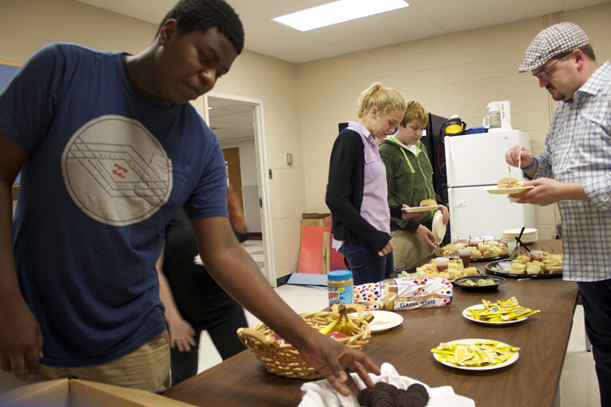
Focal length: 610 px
Which lies at a shorter distance from the camera: the eyeglasses or pixel (6, 171)? Pixel (6, 171)
Measure how far the pile of snack packets at (475, 353) and the white paper plate at (478, 368) are from each other. Measure in meters. Roughly 0.07 m
Which one is deeper in the image, the checkered flat cap at (552, 45) or the white paper plate at (478, 368)? The checkered flat cap
please estimate depth for the black plate at (496, 272)
Measure in meters. Roughly 2.47 m
